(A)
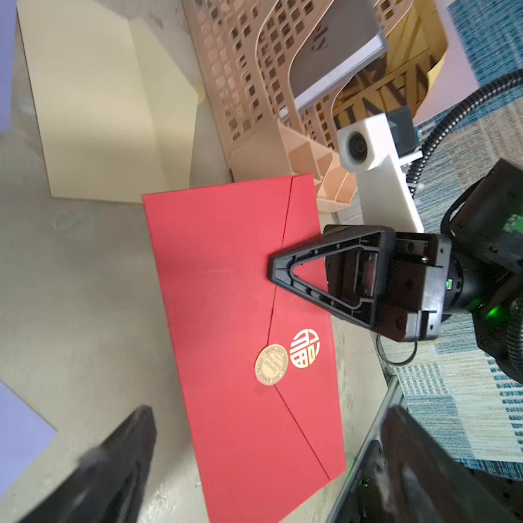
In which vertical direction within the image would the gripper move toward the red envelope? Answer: down
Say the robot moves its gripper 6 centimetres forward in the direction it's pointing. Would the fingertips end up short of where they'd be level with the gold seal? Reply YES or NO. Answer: YES
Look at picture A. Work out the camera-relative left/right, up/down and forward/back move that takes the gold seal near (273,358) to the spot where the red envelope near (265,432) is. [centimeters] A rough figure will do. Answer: left by 1 centimetre / down by 5 centimetres / forward by 0 centimetres
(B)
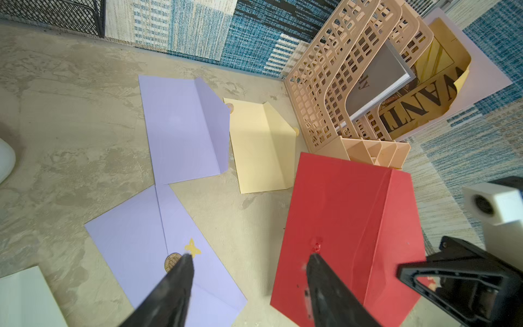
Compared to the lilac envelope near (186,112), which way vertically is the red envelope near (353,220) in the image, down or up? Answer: down
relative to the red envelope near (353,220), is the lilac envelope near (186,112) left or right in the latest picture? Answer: left
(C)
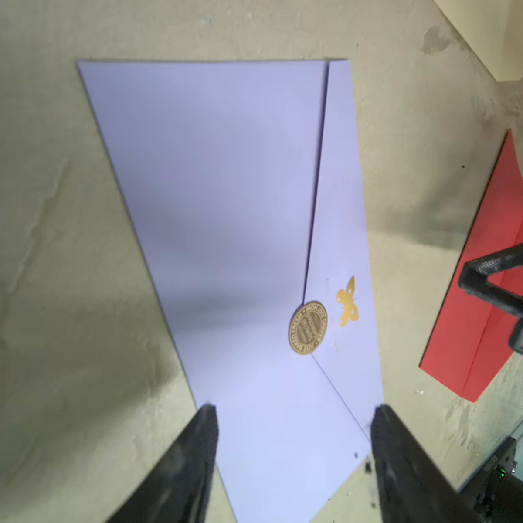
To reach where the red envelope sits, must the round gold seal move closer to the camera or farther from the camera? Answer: farther
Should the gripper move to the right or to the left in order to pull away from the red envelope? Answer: left
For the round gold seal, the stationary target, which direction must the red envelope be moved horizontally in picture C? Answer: left
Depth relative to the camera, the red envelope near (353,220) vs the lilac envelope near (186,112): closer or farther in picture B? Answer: closer
